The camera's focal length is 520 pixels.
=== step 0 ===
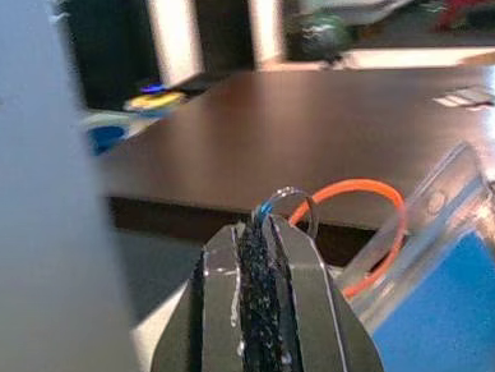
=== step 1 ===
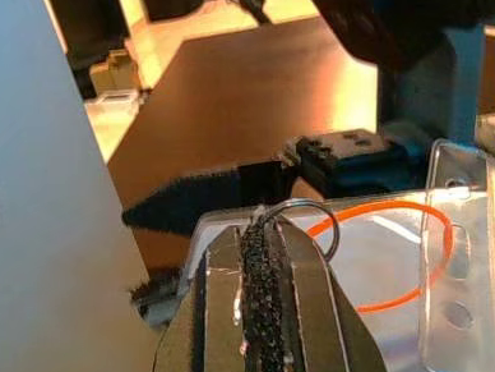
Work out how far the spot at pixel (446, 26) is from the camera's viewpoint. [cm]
17.3 cm
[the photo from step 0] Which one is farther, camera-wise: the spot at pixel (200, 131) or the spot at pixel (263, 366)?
The spot at pixel (200, 131)
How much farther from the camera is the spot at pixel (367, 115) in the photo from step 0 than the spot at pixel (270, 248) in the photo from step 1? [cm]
79.9 cm
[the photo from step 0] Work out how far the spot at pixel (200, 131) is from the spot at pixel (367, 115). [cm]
28.0 cm
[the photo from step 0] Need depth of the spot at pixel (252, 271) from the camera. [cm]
8.7 cm
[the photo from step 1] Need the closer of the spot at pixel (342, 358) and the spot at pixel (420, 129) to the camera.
The spot at pixel (342, 358)
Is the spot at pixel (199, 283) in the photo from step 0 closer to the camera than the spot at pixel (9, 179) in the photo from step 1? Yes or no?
Yes
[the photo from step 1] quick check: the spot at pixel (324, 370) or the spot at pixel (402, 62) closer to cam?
The spot at pixel (324, 370)
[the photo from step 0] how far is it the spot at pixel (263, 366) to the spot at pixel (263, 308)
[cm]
1.0 cm
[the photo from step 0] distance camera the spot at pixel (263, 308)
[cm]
7.9 cm
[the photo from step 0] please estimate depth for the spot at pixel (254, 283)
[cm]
8.4 cm
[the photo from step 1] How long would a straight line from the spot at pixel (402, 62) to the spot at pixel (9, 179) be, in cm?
20.0 cm
